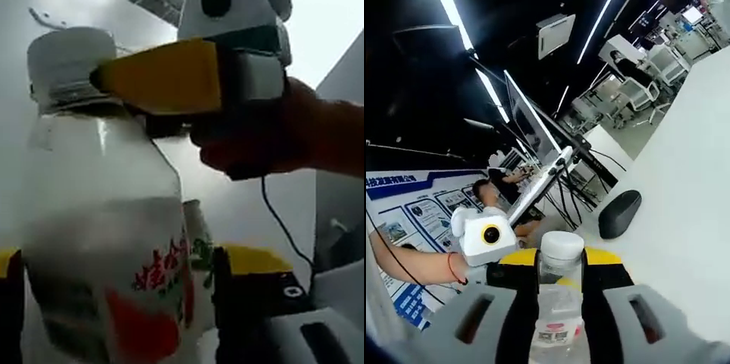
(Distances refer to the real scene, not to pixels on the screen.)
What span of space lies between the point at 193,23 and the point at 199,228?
139 mm

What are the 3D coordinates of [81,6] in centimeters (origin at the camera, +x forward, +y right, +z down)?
(59.0, -22.9, -41.5)

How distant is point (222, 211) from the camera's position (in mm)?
384

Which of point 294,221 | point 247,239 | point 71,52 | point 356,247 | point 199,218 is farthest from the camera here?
point 356,247

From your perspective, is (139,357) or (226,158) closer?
(139,357)

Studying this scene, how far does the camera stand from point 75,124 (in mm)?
86

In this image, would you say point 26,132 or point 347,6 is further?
point 347,6

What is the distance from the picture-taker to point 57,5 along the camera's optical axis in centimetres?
47.8

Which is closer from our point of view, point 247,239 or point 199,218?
point 199,218

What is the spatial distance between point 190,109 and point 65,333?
9.2 cm

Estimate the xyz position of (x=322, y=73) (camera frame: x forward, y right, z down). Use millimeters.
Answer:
(2265, 1258, -852)

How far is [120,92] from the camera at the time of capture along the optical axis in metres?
0.08

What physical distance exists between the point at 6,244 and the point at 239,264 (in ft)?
0.42

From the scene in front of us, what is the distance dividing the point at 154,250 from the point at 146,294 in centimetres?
1.5

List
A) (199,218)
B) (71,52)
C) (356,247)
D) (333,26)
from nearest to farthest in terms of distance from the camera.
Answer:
(71,52)
(199,218)
(356,247)
(333,26)

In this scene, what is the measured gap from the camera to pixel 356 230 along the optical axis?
77.00 inches

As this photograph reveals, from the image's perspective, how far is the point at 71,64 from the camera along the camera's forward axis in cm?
8.3

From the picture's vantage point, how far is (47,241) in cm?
8.7

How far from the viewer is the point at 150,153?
101mm

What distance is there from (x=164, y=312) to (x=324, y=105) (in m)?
0.18

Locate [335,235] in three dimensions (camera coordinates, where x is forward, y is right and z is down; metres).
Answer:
(1.993, 1.142, 0.443)

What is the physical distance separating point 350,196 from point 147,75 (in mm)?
2640

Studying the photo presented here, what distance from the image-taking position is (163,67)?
0.09 meters
